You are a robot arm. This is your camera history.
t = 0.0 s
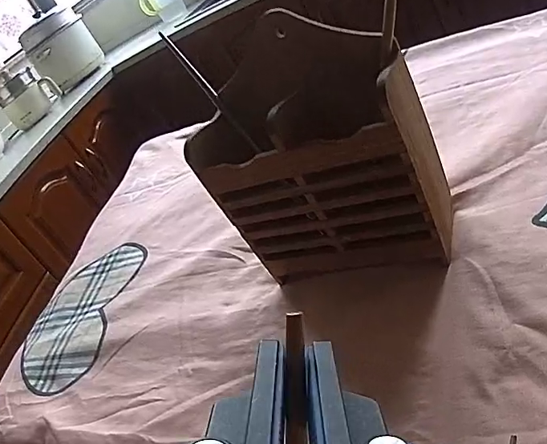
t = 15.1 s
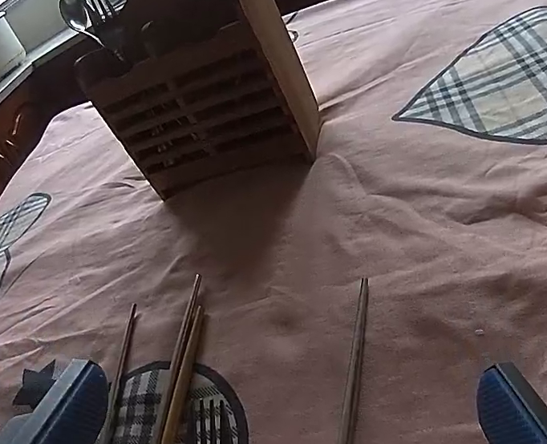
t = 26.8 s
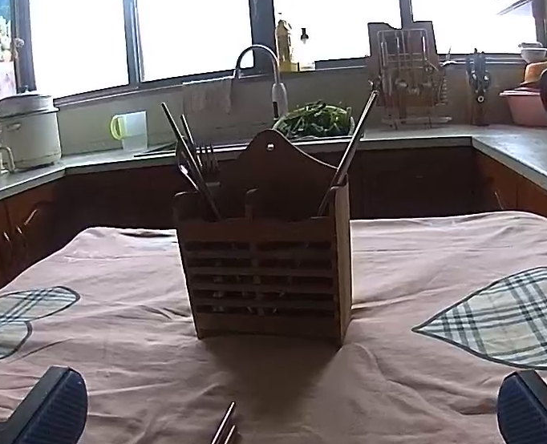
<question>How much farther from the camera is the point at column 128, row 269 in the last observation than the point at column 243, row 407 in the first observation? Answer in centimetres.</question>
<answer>57.8cm</answer>
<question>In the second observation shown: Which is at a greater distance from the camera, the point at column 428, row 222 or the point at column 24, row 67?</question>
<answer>the point at column 24, row 67</answer>
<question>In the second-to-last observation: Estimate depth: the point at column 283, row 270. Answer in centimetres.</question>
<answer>28.2cm</answer>
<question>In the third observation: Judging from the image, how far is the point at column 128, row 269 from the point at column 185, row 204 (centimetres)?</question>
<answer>26.7cm</answer>
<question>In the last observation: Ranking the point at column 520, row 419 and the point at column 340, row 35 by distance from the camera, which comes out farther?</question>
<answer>the point at column 340, row 35</answer>
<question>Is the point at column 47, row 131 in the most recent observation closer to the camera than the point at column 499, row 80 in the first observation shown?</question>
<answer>no</answer>
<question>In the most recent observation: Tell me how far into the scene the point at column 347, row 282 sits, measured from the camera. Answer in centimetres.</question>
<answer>44.6cm</answer>
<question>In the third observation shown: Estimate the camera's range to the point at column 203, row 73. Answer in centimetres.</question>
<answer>230.2cm</answer>
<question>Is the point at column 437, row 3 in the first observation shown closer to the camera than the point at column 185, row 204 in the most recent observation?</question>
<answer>no</answer>
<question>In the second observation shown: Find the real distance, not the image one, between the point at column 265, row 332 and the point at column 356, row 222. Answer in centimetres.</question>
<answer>8.6cm</answer>
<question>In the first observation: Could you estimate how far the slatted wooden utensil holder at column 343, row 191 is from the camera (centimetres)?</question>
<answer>31.1cm</answer>
